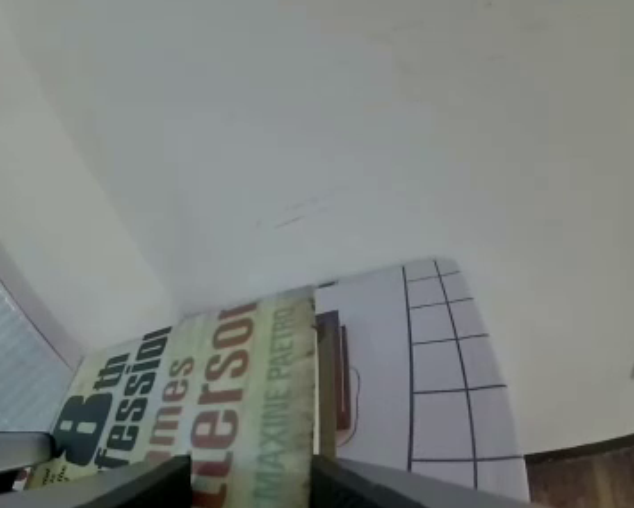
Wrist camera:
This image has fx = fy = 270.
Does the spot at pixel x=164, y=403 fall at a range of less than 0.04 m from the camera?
nope
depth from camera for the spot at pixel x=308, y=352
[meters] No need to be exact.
approx. 0.11 m
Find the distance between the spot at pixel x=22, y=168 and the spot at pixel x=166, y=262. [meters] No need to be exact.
approx. 0.37 m
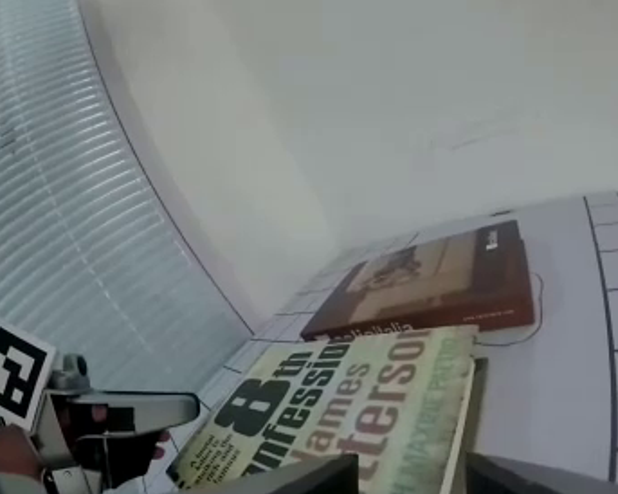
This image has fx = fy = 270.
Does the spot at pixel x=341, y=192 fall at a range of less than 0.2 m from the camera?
nope
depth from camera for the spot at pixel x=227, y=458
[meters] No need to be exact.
approx. 0.17 m
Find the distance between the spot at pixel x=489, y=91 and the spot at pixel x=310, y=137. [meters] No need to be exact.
approx. 0.36 m
